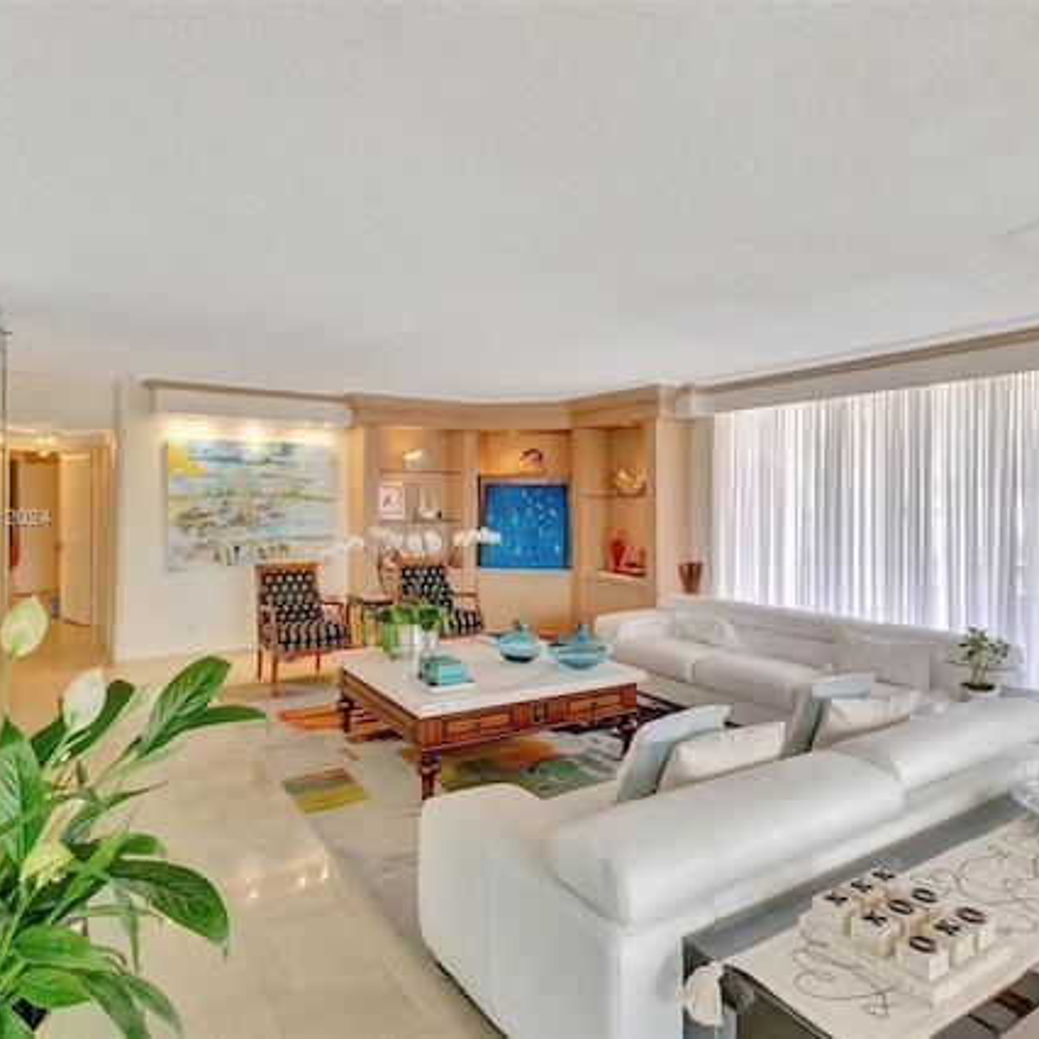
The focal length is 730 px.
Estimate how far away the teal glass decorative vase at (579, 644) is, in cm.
421.9
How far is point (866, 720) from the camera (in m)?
2.471
